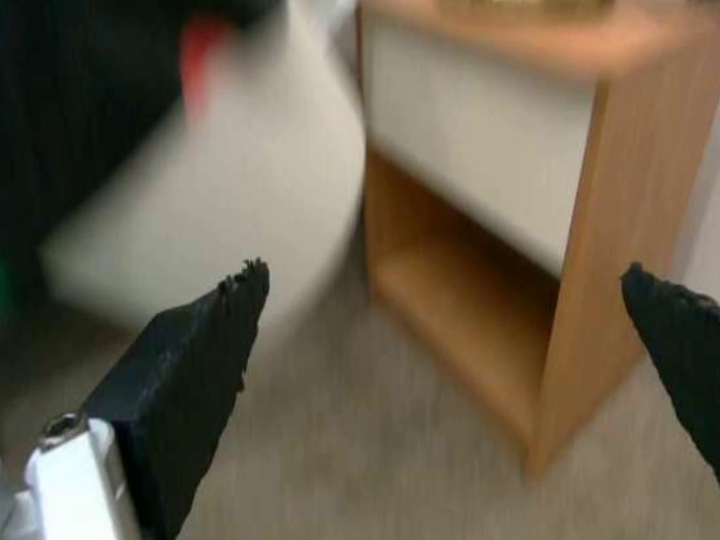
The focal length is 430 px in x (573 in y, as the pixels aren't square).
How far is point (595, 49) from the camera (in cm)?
39.9
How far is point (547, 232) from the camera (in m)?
0.467
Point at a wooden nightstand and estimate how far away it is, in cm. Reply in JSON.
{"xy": [537, 147], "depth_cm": 43.7}
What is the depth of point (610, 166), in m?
0.426
